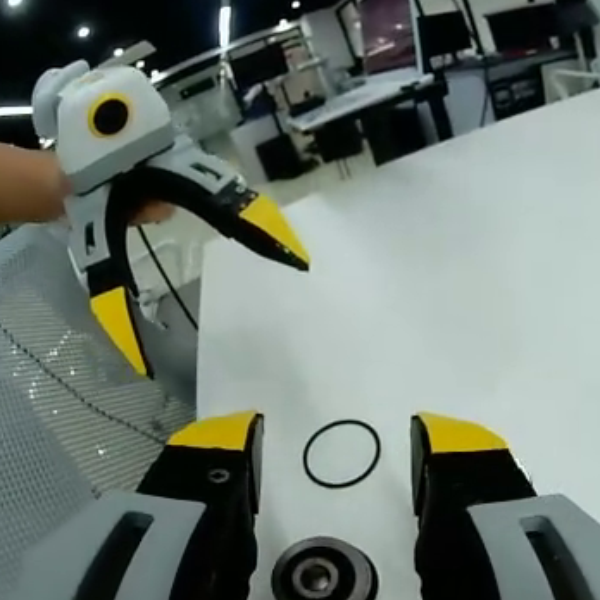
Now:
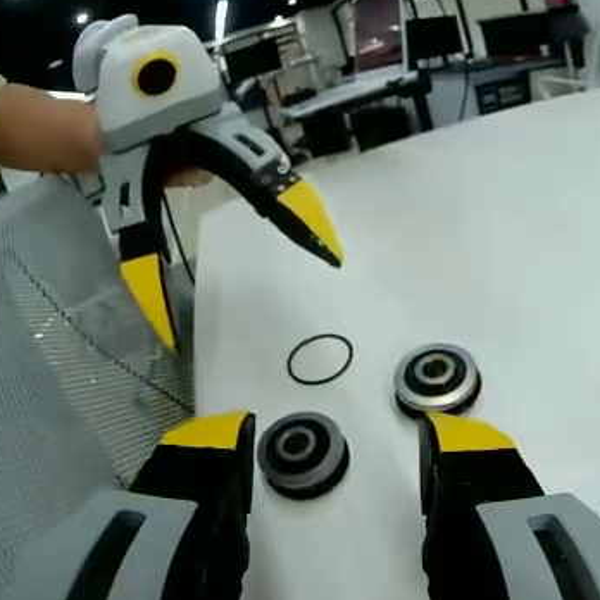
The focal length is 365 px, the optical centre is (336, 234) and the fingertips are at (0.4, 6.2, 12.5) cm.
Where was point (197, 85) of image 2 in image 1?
[150, 121]
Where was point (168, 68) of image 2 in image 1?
[120, 107]
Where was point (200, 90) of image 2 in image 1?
[154, 125]
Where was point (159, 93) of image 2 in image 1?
[115, 133]
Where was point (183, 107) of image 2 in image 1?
[139, 144]
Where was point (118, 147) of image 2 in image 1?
[80, 189]
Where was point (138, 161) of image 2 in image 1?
[101, 200]
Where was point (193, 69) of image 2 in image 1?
[144, 106]
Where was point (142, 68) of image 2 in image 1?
[96, 110]
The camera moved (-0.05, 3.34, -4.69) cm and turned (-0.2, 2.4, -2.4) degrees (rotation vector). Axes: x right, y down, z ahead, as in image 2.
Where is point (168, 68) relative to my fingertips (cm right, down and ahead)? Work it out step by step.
Same point in image 1: (120, 107)
Lens distortion: significant, but it mostly cancels in the depth
Corrected for the turn = (120, 107) rotated by (0.2, -2.4, 2.4) degrees = (104, 93)
Shift in x = 104 − 168 = -64 px
Pixels from centre = 104 − 336 = -232 px
Depth = (focal length × move right − pixels from centre × move ahead) ÷ shift = (365 × (-0.05) − (-232) × (-4.69)) ÷ (-64) = (-18.25 − 1088.08) ÷ (-64) = -1106.33 ÷ (-64) = 17.3 cm
Right of the camera ≈ -9.4 cm
Down from the camera ≈ -9.3 cm
From the fingertips = (right, down, depth) − fingertips = (-9.4, -9.3, 17.3) − (0.4, 6.2, 12.5) = (-9.8, -15.5, 4.8) cm
Between the fingers? no
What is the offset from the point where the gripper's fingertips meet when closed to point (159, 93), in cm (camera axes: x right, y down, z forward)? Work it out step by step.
Same point in image 1: (115, 133)
Lens distortion: significant, but it mostly cancels in the depth
Corrected for the turn = (115, 133) rotated by (0.2, -2.4, 2.4) degrees = (98, 119)
Shift in x = 98 − 159 = -61 px
Pixels from centre = 98 − 336 = -238 px
Depth = (focal length × move right − pixels from centre × move ahead) ÷ shift = (365 × (-0.05) − (-238) × (-4.69)) ÷ (-61) = (-18.25 − 1116.22) ÷ (-61) = -1134.47 ÷ (-61) = 18.6 cm
Right of the camera ≈ -10.5 cm
Down from the camera ≈ -8.4 cm
From the fingertips = (right, down, depth) − fingertips = (-10.5, -8.4, 18.6) − (0.4, 6.2, 12.5) = (-10.9, -14.6, 6.1) cm
Between the fingers? no
